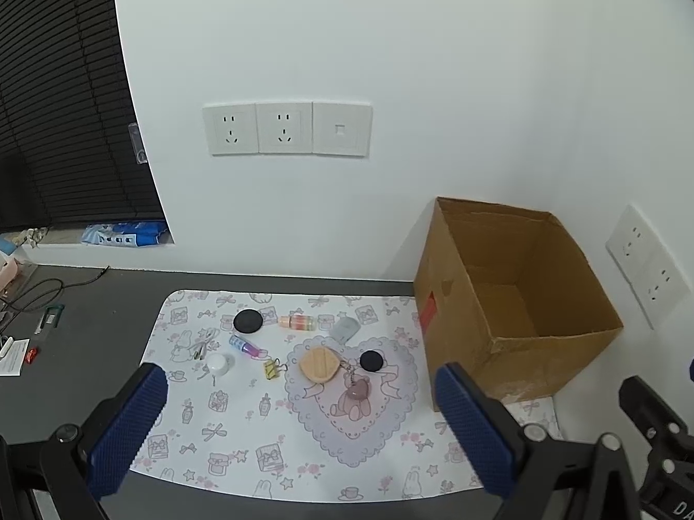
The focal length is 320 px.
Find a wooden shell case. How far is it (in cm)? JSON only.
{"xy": [318, 365], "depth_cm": 51.0}
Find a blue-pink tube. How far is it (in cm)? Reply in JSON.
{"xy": [244, 346], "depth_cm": 54.0}
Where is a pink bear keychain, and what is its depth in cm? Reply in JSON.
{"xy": [357, 390], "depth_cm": 49.2}
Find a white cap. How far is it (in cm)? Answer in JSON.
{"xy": [219, 364], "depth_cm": 50.7}
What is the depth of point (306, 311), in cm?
60.9
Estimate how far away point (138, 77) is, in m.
0.378
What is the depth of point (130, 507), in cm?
34.0
